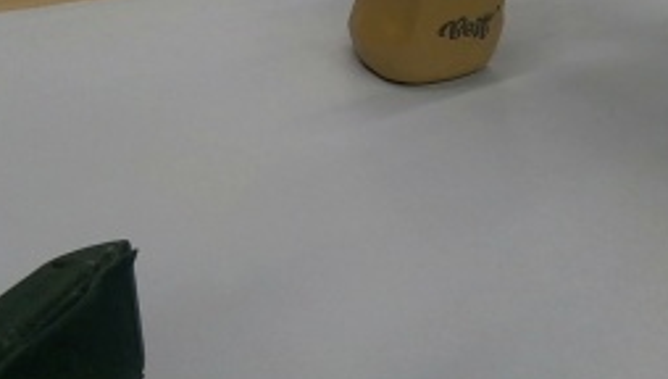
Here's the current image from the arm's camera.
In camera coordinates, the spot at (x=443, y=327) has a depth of 19 centimetres.
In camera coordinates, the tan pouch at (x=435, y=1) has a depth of 28 centimetres.
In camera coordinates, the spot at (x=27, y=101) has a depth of 28 centimetres.
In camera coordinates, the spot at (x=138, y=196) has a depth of 23 centimetres.
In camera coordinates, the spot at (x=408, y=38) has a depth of 29 centimetres.
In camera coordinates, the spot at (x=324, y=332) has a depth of 19 centimetres.
